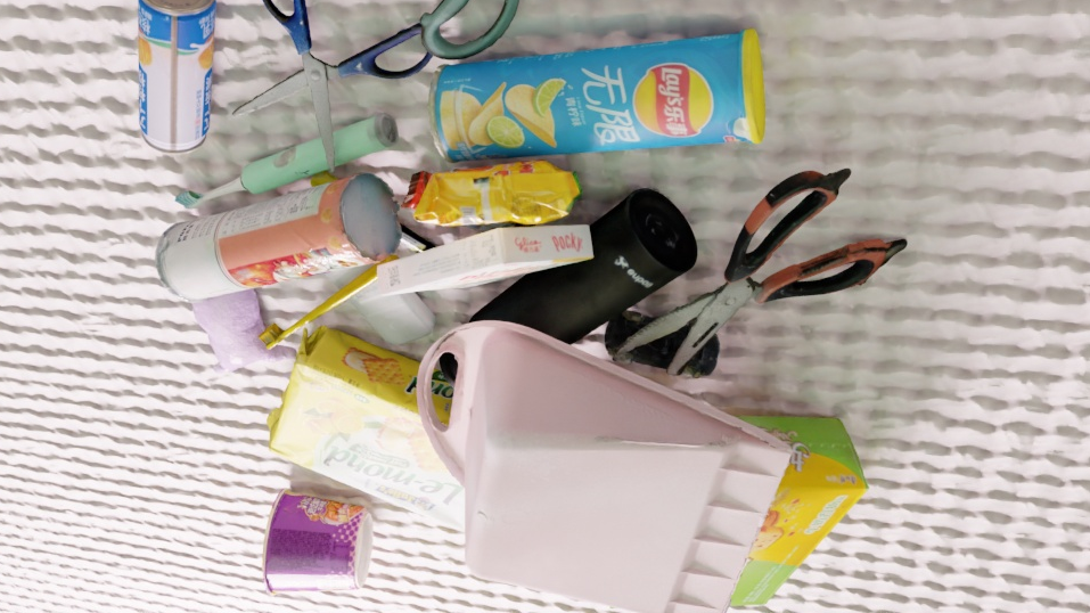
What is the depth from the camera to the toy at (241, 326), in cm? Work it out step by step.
Edges: (190, 304), (291, 351)
Actual span parallel to the image plane ≈ 10.3 cm
Span in the image = √((291 − 190)² + (351 − 304)²) = 111 px
Focal length ≈ 1050 px
Depth = focal length × actual span ÷ span in the image = 1050 × 10.3 ÷ 111 = 97.4 cm
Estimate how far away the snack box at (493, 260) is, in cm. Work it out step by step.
Edges: (364, 290), (591, 239)
Actual span parallel to the image plane ≈ 17.2 cm
Span in the image = √((591 − 364)² + (290 − 239)²) = 233 px
Depth = focal length × actual span ÷ span in the image = 1050 × 17.2 ÷ 233 = 77.5 cm
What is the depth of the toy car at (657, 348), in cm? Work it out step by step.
Edges: (605, 328), (717, 361)
Actual span parallel to the image plane ≈ 9.3 cm
Span in the image = √((717 − 605)² + (361 − 328)²) = 117 px
Depth = focal length × actual span ÷ span in the image = 1050 × 9.3 ÷ 117 = 83.5 cm
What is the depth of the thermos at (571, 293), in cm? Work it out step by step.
Edges: (472, 323), (649, 189)
Actual span parallel to the image plane ≈ 17.4 cm
Span in the image = √((649 − 472)² + (323 − 189)²) = 222 px
Depth = focal length × actual span ÷ span in the image = 1050 × 17.4 ÷ 222 = 82.3 cm
